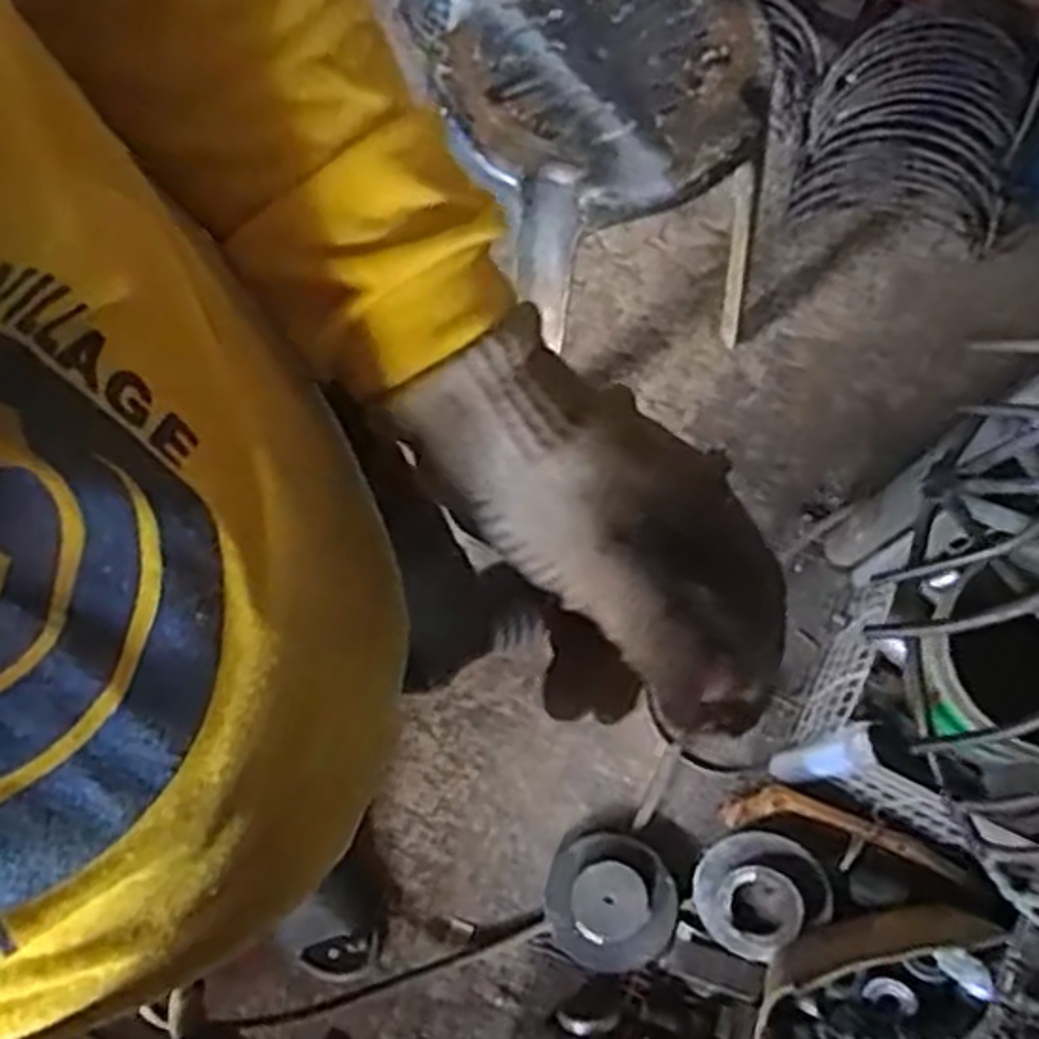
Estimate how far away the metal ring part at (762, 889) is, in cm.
110.2
